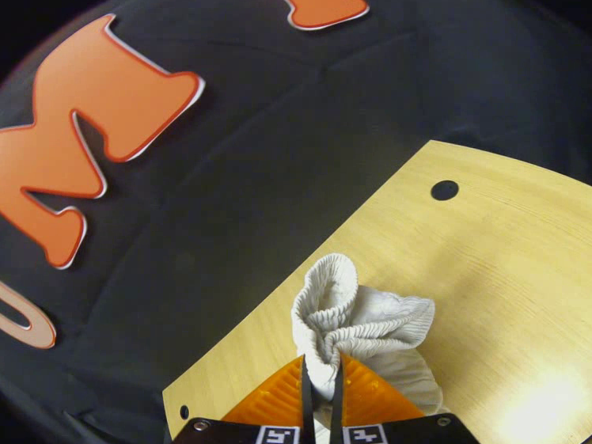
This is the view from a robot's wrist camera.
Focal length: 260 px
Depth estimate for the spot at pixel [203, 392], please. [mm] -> 340 millimeters
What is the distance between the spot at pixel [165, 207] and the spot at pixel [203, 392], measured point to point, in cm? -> 38.7 centimeters
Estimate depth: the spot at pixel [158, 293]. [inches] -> 18.3 inches
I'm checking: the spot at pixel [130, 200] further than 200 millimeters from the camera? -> yes
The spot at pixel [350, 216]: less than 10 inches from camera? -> no
